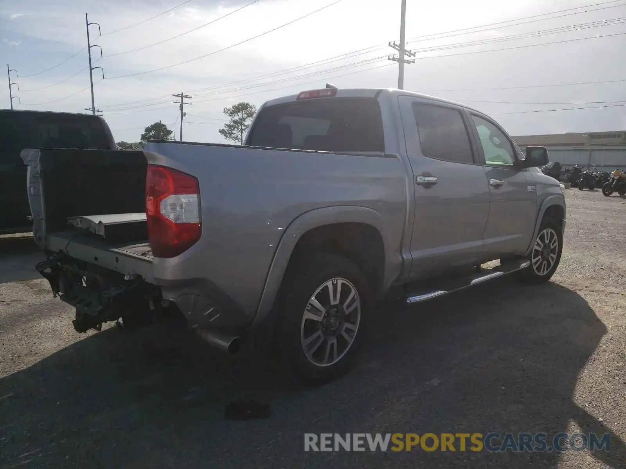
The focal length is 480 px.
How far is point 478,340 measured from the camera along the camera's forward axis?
3.95m

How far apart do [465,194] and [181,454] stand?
9.69 ft

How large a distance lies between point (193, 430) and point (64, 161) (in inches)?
81.0

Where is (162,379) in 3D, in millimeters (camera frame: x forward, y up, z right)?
(3160, -950, -989)

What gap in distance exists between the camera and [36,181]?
3307mm

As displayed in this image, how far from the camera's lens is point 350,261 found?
316 centimetres

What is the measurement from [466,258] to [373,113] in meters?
1.58

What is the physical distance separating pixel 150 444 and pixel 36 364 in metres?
1.46

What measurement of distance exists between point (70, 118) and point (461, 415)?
7.18 meters

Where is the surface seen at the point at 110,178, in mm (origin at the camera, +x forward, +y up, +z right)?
(3635, 426, -1530)

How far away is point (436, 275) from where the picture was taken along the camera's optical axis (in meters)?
4.06

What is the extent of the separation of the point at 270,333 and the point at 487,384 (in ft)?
4.84

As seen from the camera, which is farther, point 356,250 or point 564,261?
point 564,261

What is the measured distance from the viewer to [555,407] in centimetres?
288

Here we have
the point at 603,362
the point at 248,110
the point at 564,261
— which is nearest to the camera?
the point at 603,362

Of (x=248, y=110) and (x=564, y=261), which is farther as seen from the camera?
(x=248, y=110)

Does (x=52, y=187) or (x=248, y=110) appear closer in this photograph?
(x=52, y=187)

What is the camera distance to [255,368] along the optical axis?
11.0 feet

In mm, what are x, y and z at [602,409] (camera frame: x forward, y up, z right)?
(2875, -1044, 1728)

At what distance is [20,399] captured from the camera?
289 centimetres

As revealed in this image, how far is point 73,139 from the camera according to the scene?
750 centimetres

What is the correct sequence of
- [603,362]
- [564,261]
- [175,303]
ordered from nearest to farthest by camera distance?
[175,303] < [603,362] < [564,261]

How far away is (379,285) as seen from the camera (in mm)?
3492
